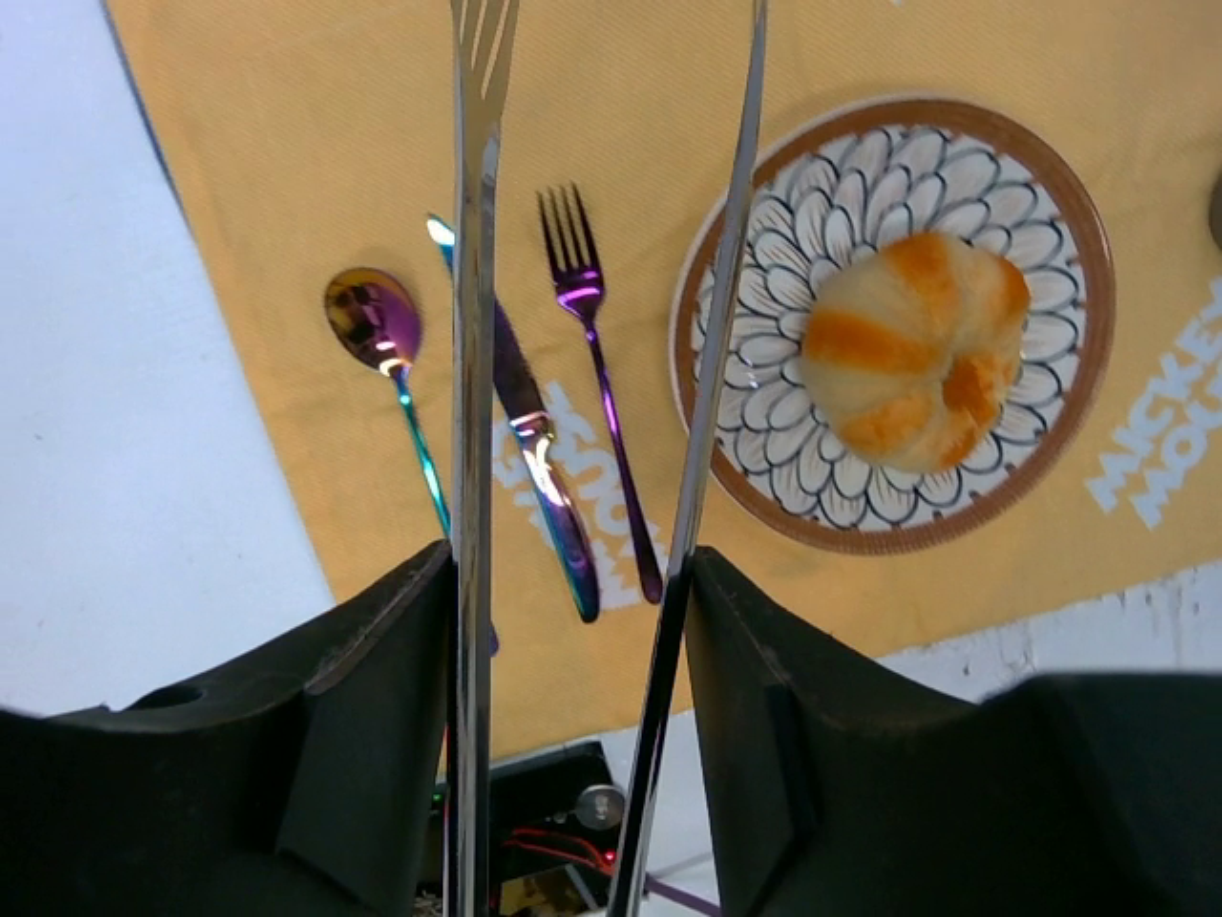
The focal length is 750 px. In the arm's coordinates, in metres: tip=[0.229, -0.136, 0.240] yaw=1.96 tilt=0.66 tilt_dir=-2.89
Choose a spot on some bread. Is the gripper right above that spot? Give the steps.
Bread: at (917, 354)
Where the gripper would land: (547, 401)
Error right in the picture ≈ 0.155 m
Error up in the picture ≈ 0.027 m
Picture right, in the arm's axes = (cos(yaw), sin(yaw)) = (cos(1.96), sin(1.96)) = (-0.379, 0.925)
Picture up, in the arm's axes = (-sin(yaw), cos(yaw)) = (-0.925, -0.379)
Move = error right × picture right + error up × picture up = 0.155 × (-0.379, 0.925) + 0.027 × (-0.925, -0.379) = (-0.084, 0.133) m
New position = tip + move = (0.229, -0.136) + (-0.084, 0.133) = (0.145, -0.003) m
Length of the move = √((-0.084)² + 0.133²) = 0.157 m
Lined up (within 0.02 m)? 0.157 ≥ 0.02, so no
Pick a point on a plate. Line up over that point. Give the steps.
Plate: at (1077, 230)
Where the gripper would land: (547, 401)
Error right in the picture ≈ 0.238 m
Error up in the picture ≈ 0.081 m
Picture right, in the arm's axes = (cos(yaw), sin(yaw)) = (cos(1.96), sin(1.96)) = (-0.379, 0.925)
Picture up, in the arm's axes = (-sin(yaw), cos(yaw)) = (-0.925, -0.379)
Move = error right × picture right + error up × picture up = 0.238 × (-0.379, 0.925) + 0.081 × (-0.925, -0.379) = (-0.165, 0.189) m
New position = tip + move = (0.229, -0.136) + (-0.165, 0.189) = (0.064, 0.053) m
Length of the move = √((-0.165)² + 0.189²) = 0.251 m
Lined up to begin with (within 0.02 m)? 0.251 ≥ 0.02, so no
